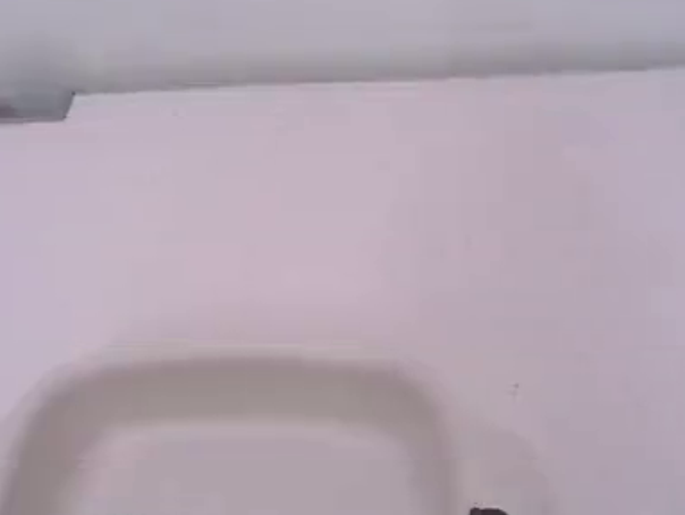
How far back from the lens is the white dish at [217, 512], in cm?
about 30.0 cm
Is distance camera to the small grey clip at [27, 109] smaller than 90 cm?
yes
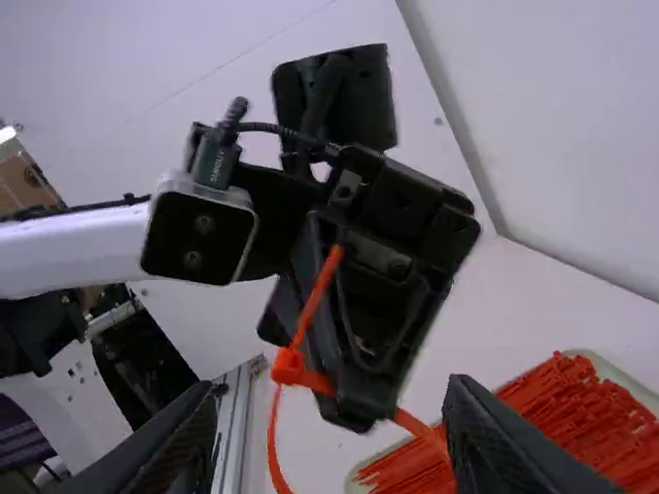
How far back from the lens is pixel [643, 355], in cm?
about 49.6 cm
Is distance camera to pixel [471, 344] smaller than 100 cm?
yes
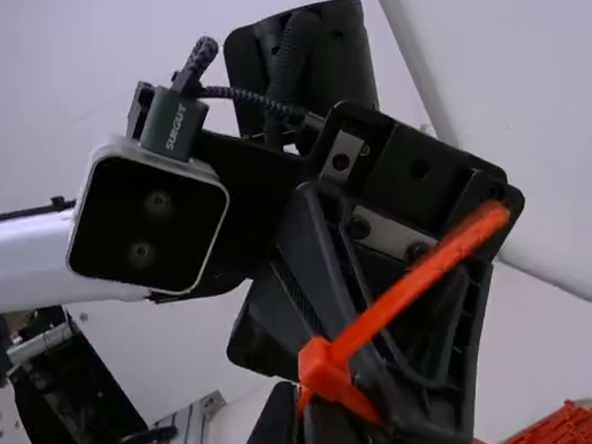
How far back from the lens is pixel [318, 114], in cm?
about 20.4 cm
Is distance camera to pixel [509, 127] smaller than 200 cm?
yes
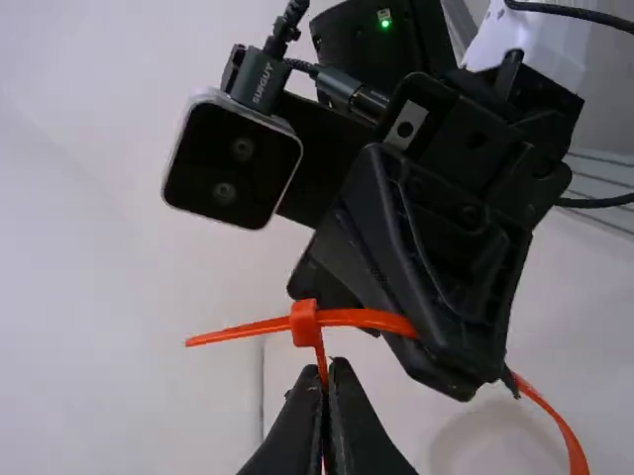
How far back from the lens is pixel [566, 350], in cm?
about 47.8 cm
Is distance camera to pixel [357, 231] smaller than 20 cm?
yes
